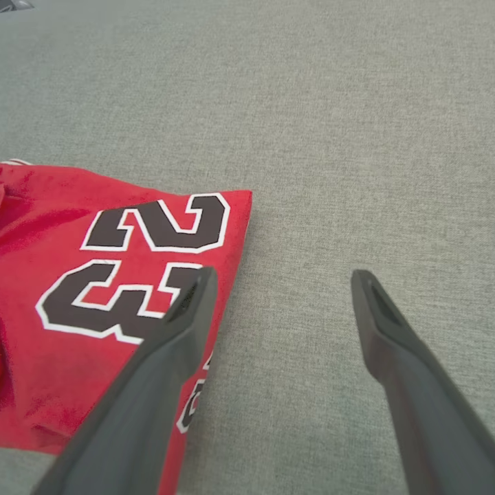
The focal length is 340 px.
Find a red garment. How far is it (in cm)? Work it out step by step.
Position in the image: (31, 273)
Edges: (16, 447), (53, 166)
Apparent span = √((53 − 16)² + (447 − 166)²) = 283 px
Physical span ≈ 16.2 cm
Depth = focal length × physical span ÷ apparent span = 340 × 16.2 ÷ 283 = 19.5 cm
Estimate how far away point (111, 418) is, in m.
0.061
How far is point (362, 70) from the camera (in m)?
0.252
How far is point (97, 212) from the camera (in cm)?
20.7
